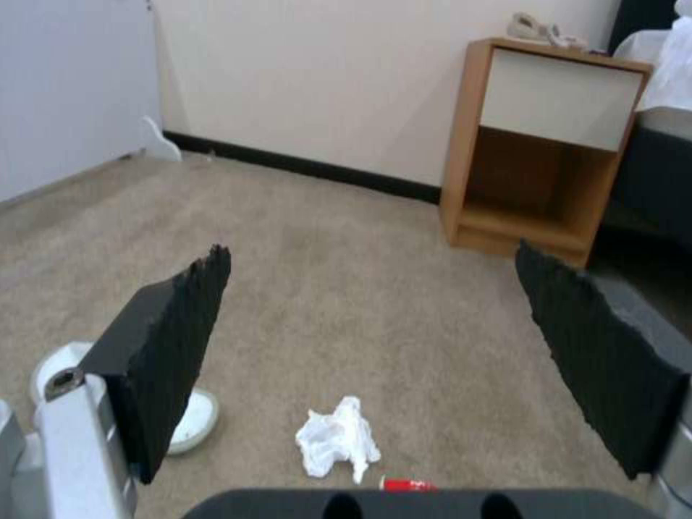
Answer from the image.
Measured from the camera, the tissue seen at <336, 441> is 477 millimetres away.
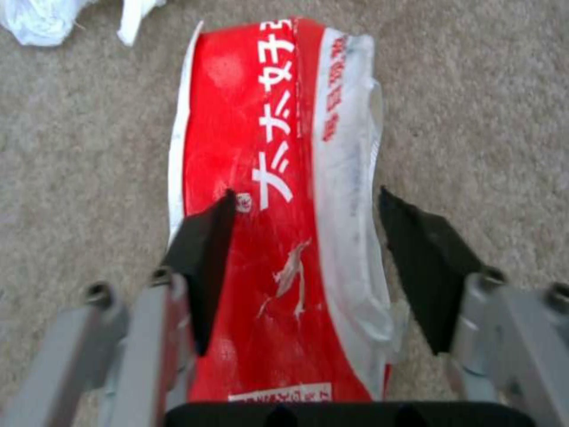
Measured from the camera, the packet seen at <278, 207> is 120 millimetres away.
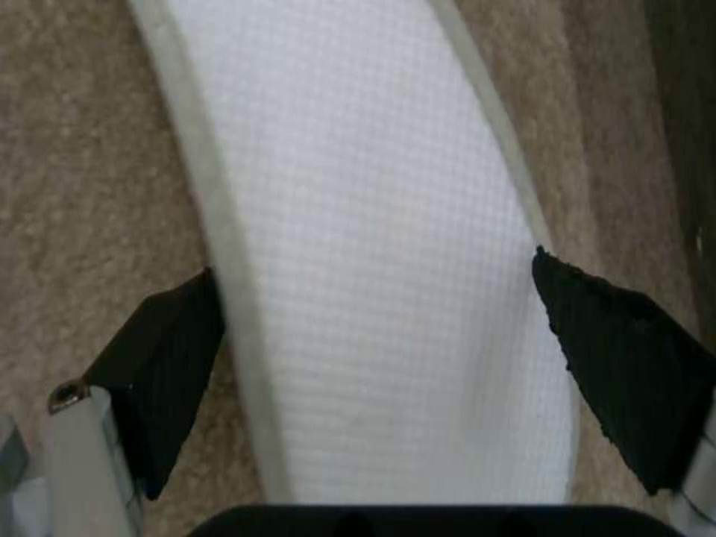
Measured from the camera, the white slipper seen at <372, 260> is 128 millimetres away.
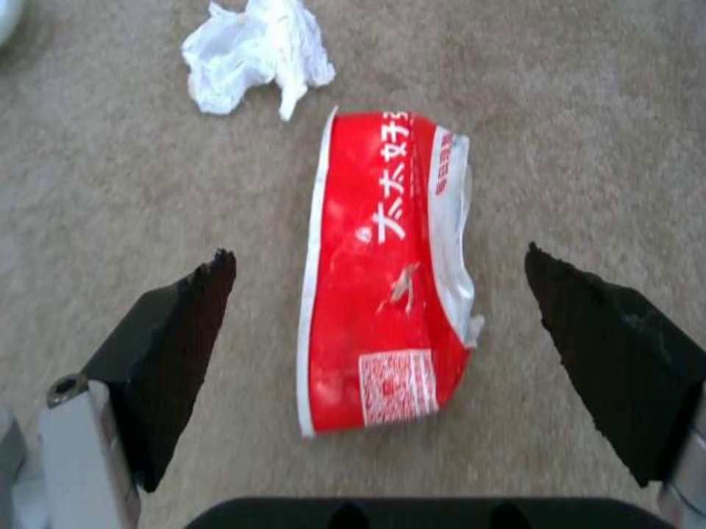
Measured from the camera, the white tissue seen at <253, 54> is 259 millimetres away.
